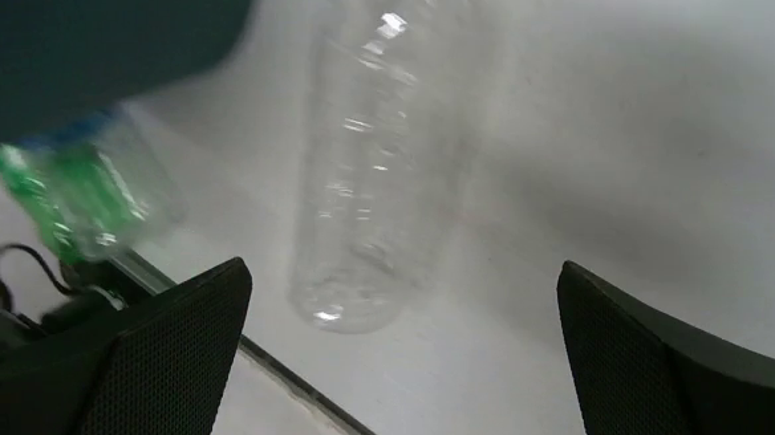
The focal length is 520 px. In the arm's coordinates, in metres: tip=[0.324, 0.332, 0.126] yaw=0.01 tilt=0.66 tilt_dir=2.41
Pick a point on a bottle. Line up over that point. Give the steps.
Bottle: at (396, 68)
Going straight down, the gripper lands at: (534, 152)
Offset right in the picture ~ -0.073 m
Offset up in the picture ~ 0.031 m
Picture right, in the arm's axes = (cos(yaw), sin(yaw)) = (cos(0.01), sin(0.01)) = (1.000, 0.010)
Picture up, in the arm's axes = (-sin(yaw), cos(yaw)) = (-0.010, 1.000)
Move = offset right * picture right + offset up * picture up = -0.073 * (1.000, 0.010) + 0.031 * (-0.010, 1.000) = (-0.073, 0.030) m
Goal = tip + move = (0.324, 0.332) + (-0.073, 0.030) = (0.251, 0.362) m
Length of the move = sqrt((-0.073)**2 + 0.030**2) = 0.079 m
Lined up before the move (within 0.02 m)? 0.079 >= 0.02, so no
